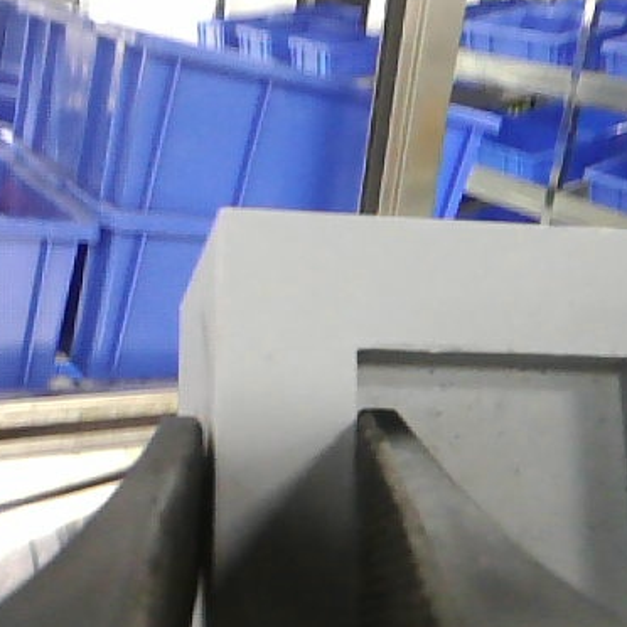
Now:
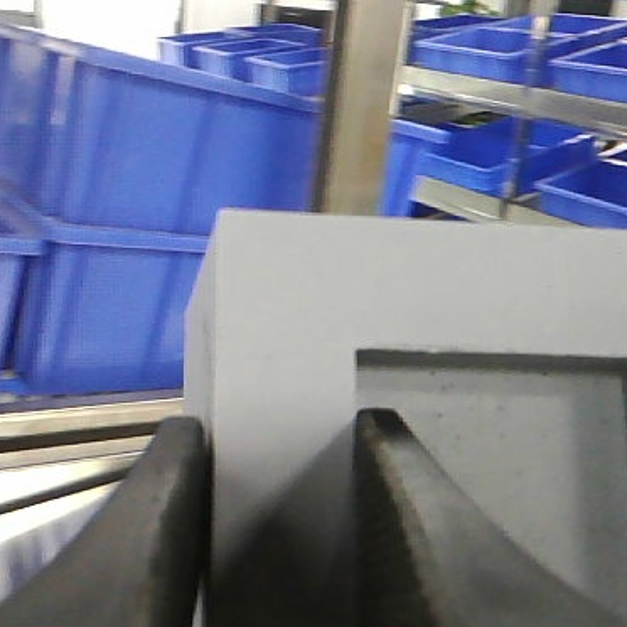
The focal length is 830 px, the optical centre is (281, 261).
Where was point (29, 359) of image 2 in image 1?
[85, 345]
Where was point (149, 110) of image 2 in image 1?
[202, 96]
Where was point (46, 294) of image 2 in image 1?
[99, 279]
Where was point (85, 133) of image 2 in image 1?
[139, 120]
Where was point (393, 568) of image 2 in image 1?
on the gripper
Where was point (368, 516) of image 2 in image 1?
on the gripper
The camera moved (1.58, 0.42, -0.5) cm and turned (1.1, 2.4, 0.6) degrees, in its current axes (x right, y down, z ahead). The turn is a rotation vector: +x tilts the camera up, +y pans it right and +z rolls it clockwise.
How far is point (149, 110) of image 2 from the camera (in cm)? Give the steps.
In image 1: (202, 96)
Lens distortion: small
Without the rotation = (202, 96) rotated by (-1.1, -2.4, -0.6) degrees = (165, 113)
Parallax in x = 165 - 149 = 16 px
Pixels from centre = 165 - 281 = -116 px
Depth = (focal length * move right - pixels from centre * move ahead) / parallax = (830 * 1.58 - (-116) * (-0.5)) / 16 = (1311.4 - 58) / 16 = 1253.4 / 16 = 78.3 cm
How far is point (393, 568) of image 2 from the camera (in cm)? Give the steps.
In image 1: it moves with the camera, so can't triangulate
Depth by eye ≈ 9.4 cm
